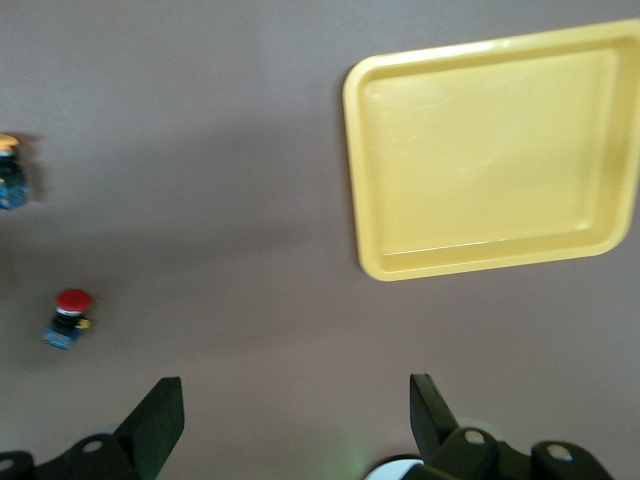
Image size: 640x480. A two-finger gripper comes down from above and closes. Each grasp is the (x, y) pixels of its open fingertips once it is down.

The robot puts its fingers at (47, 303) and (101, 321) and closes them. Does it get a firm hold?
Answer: Yes

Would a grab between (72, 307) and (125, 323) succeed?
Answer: No

